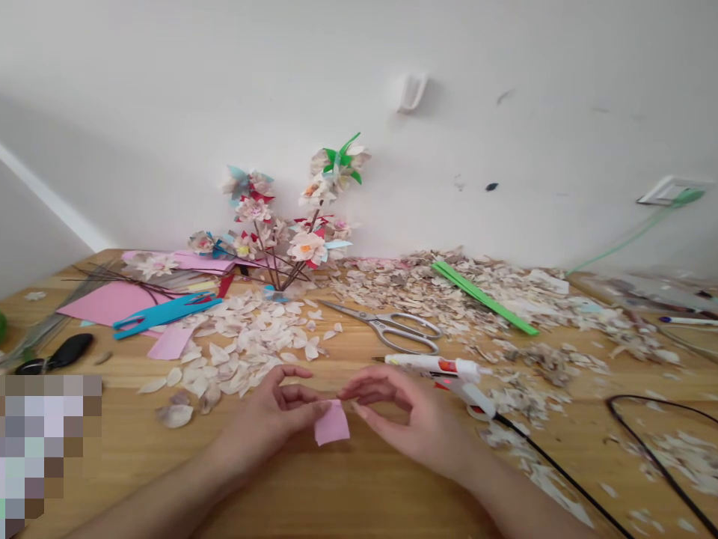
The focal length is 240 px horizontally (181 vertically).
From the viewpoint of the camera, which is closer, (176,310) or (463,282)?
(176,310)

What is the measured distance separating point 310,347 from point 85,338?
1.058 ft

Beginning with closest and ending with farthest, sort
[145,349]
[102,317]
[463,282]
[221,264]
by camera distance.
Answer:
1. [145,349]
2. [102,317]
3. [221,264]
4. [463,282]

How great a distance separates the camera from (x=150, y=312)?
1.015 ft

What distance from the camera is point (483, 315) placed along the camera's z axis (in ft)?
1.648

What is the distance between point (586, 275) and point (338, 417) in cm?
78.0

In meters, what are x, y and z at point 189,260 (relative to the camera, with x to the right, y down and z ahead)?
(-0.375, -0.027, 0.462)

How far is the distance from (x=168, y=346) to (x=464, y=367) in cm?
37.2

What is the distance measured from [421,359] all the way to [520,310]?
340 millimetres

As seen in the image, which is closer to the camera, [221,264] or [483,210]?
[221,264]

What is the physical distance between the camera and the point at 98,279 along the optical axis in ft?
1.263

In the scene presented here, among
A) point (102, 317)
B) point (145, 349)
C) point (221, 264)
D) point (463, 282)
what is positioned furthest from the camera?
point (463, 282)

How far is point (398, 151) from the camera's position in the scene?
18.64 inches

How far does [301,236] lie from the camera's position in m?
0.399

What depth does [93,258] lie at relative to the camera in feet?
1.464

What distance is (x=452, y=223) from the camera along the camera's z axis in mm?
621

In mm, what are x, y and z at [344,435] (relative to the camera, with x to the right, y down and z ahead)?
(-16, 199, 217)

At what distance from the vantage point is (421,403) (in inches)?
8.36

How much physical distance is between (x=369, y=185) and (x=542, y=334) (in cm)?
48.4

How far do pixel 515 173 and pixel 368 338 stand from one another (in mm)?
536

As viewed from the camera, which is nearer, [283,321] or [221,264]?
[283,321]

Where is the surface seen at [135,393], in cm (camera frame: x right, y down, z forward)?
(-26.2, 19.3, 23.3)

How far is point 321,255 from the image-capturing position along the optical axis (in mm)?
402
